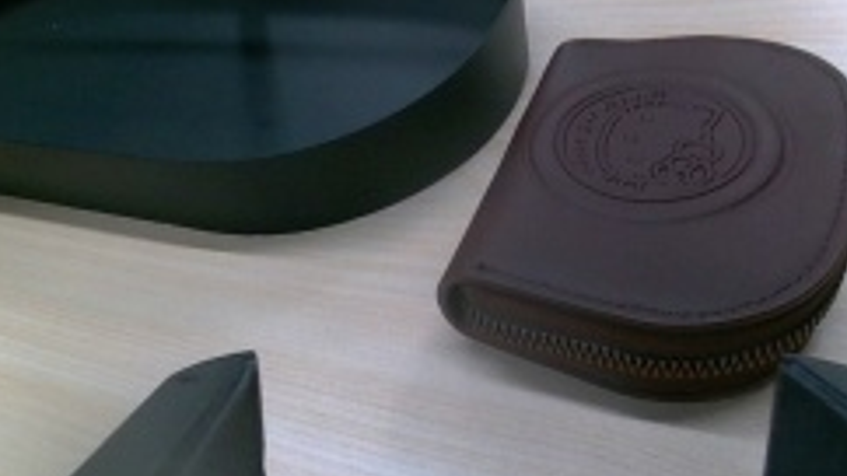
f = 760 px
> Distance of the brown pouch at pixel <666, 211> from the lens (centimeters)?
About 17.2 centimeters
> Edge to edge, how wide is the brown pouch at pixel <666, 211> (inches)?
About 3.4 inches
